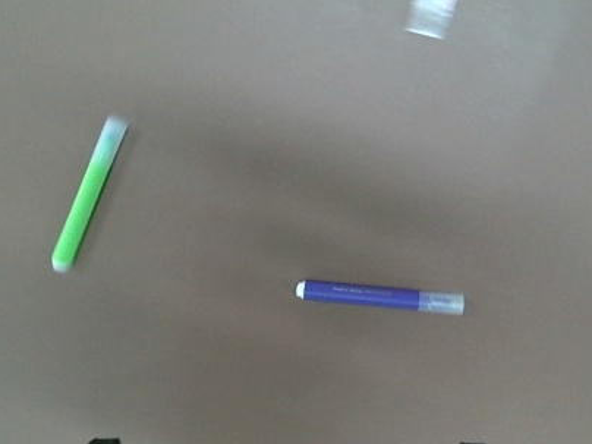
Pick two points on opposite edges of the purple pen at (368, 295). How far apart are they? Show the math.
True size ≈ 13.5 cm
Endpoints: (296, 289), (464, 305)
Size in pixels = √((464 - 296)² + (305 - 289)²) = 169 px
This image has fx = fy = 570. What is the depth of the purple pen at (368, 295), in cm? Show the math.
Depth = focal length × true size / size in pixels = 570 × 13.5 / 169 = 45.5 cm
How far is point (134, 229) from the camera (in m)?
0.461
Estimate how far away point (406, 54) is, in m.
0.407
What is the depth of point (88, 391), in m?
0.510
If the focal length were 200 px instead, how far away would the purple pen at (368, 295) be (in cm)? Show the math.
Depth = focal length × true size / size in pixels = 200 × 13.5 / 169 = 16.0 cm
